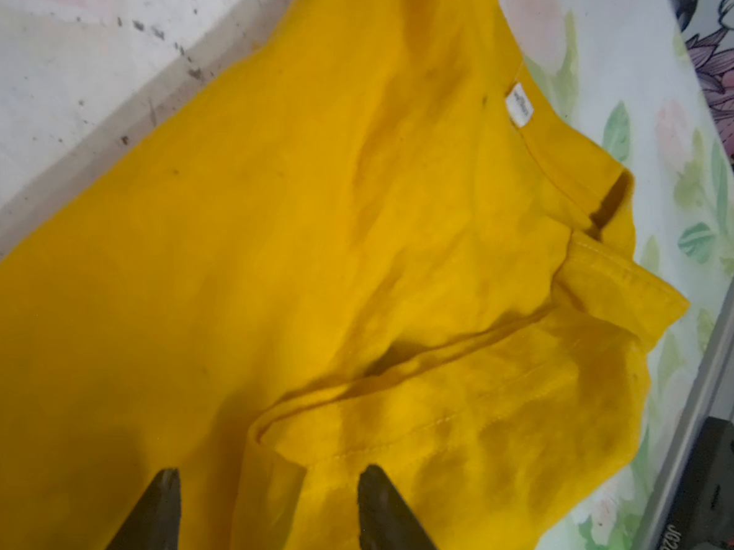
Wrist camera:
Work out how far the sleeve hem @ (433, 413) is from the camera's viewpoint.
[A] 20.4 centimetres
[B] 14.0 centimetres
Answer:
B
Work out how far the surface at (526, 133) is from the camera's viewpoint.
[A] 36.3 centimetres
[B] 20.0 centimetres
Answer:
B
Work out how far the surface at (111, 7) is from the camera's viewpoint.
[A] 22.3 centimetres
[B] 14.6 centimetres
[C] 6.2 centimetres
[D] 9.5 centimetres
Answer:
D
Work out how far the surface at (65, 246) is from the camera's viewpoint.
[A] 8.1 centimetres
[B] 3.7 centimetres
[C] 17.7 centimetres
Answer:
A
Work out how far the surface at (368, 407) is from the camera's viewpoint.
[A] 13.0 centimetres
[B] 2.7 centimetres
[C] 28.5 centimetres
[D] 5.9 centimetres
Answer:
A
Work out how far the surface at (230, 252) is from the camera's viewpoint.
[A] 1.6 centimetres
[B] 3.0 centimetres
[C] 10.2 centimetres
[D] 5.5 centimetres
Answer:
C
